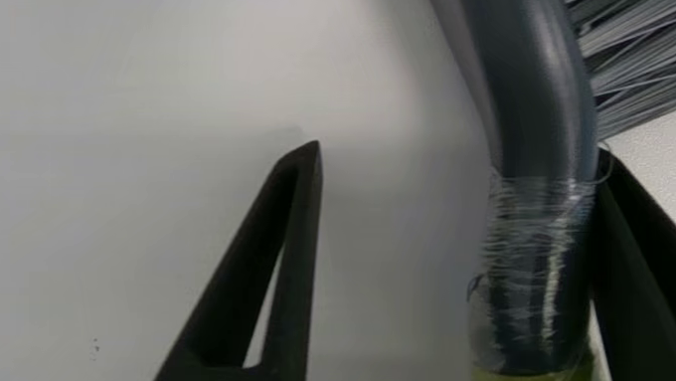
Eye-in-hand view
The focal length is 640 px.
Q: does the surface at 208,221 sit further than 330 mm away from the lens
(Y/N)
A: N
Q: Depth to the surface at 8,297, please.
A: 148 mm
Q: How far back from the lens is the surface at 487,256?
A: 112 mm
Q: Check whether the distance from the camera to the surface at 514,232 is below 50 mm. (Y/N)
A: N
